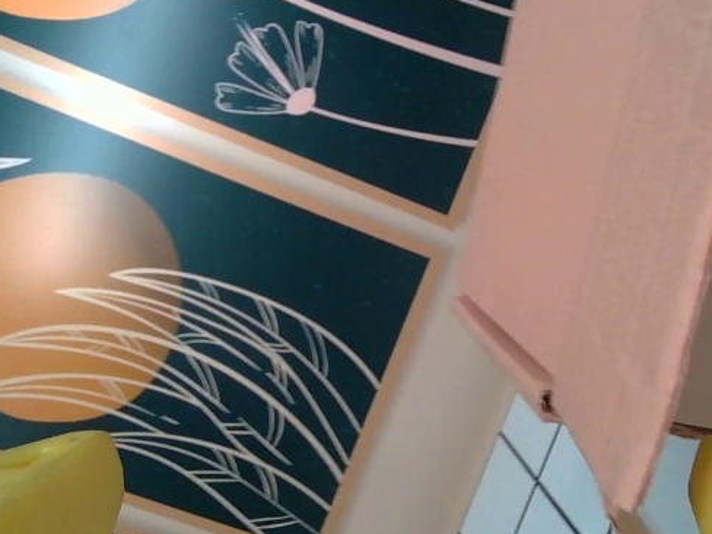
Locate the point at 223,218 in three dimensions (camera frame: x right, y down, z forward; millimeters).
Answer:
(-120, -45, 537)

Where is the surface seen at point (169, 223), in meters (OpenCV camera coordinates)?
(-0.169, -0.040, 0.537)

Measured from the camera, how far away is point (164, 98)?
52.8 centimetres

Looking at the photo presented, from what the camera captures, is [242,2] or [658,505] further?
[242,2]

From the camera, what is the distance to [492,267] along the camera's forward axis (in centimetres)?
17.2

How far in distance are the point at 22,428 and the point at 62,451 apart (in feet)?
1.799

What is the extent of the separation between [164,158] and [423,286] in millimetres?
265

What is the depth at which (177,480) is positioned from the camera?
0.558 metres

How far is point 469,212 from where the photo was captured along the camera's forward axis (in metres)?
0.538

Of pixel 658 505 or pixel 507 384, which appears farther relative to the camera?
pixel 507 384

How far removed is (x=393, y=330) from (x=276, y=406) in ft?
0.430

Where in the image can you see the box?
(633, 191)

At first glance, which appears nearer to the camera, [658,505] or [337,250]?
[658,505]

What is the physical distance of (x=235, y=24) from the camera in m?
0.523

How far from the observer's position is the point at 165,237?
53.8 cm

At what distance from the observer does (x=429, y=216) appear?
1.765 ft

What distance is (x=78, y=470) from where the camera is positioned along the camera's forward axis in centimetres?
8.7

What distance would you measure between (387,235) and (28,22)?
37.0cm
